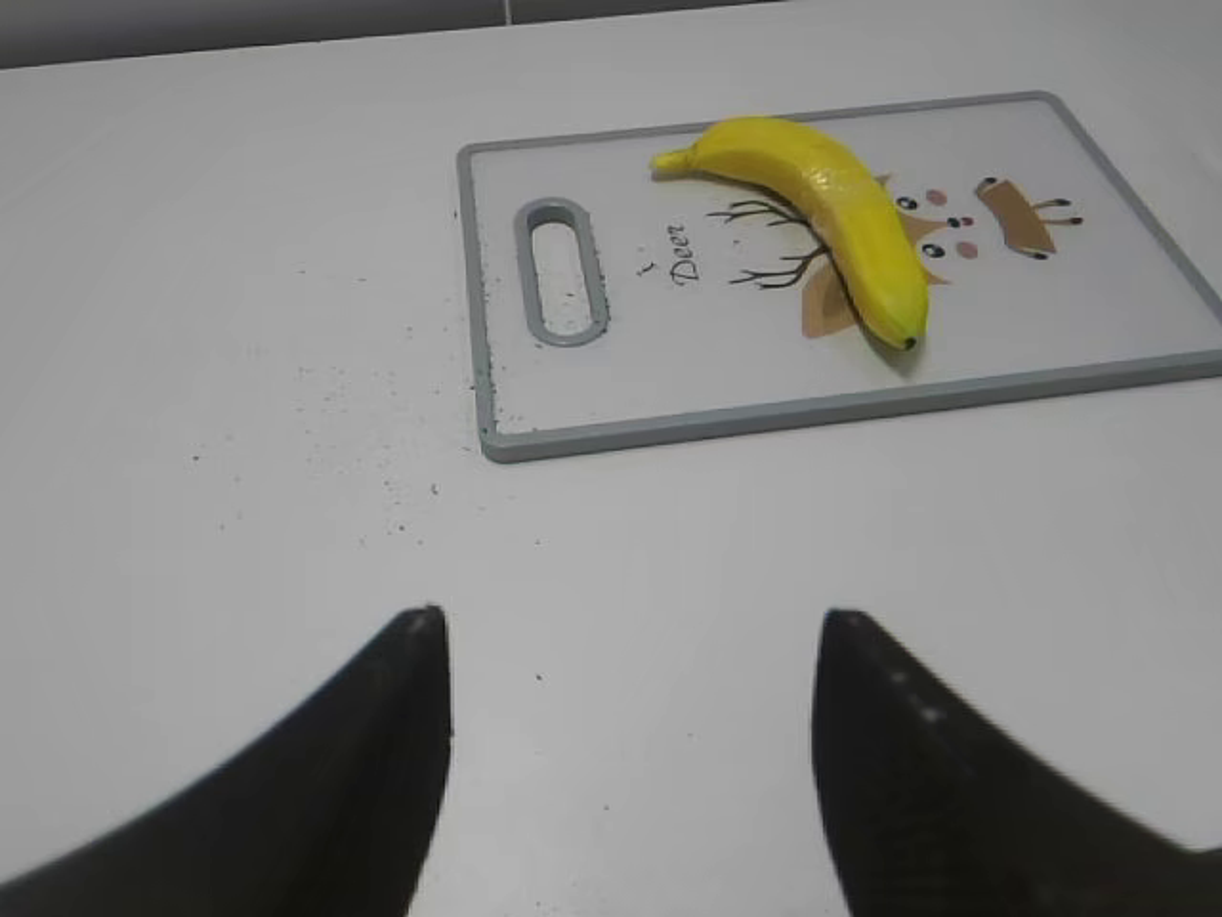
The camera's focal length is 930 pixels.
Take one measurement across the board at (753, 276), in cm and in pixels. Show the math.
Real size ≈ 35.5 cm
Edges: (468, 305), (1169, 236)
Apparent size = sqrt((1169 - 468)^2 + (305 - 236)^2) = 704 px
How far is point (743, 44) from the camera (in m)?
0.616
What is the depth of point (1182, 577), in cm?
36.6
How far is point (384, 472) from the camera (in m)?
0.409
